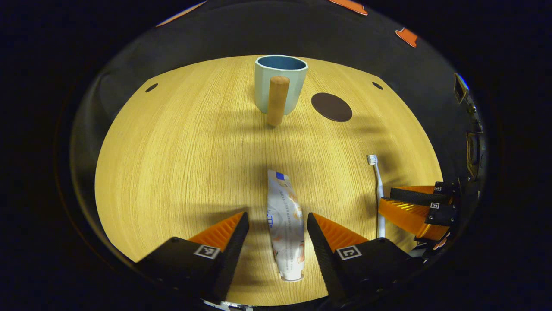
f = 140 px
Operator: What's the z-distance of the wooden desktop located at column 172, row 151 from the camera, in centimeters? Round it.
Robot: About 19 centimeters.
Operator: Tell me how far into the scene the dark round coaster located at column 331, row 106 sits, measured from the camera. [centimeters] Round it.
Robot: Around 26 centimeters.
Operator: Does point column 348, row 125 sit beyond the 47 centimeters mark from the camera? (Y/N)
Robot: N
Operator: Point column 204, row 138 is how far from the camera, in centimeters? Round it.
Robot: It's 21 centimeters away.
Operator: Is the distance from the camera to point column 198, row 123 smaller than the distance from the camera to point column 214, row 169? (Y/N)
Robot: N
